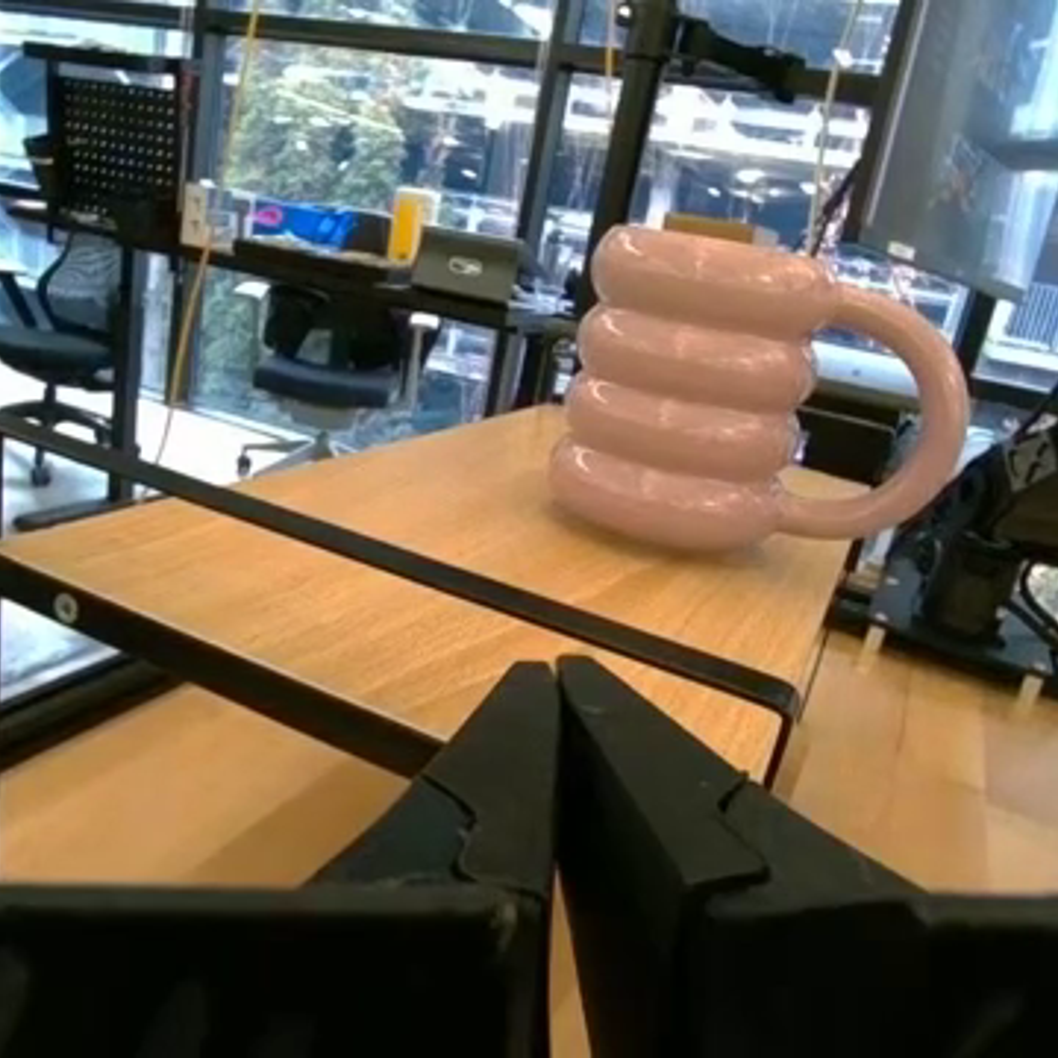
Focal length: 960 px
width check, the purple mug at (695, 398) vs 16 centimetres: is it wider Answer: no
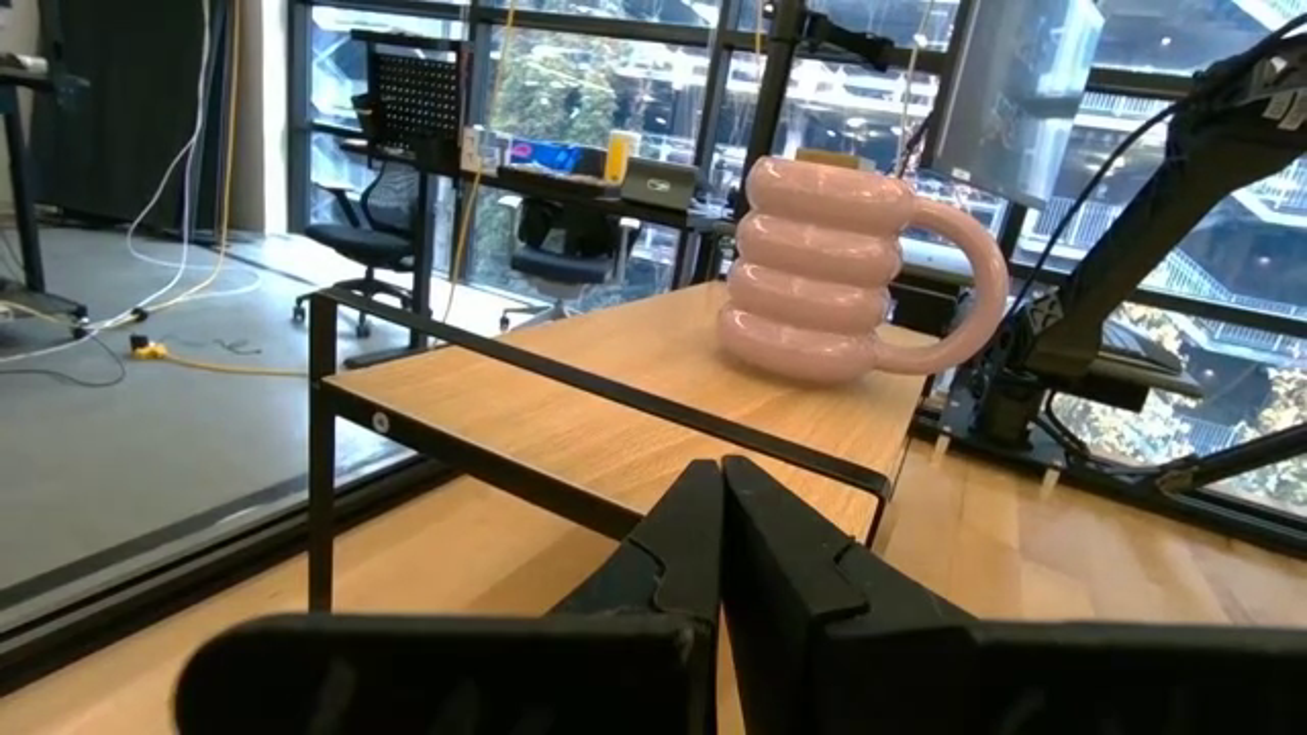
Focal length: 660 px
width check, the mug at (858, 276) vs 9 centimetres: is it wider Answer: yes
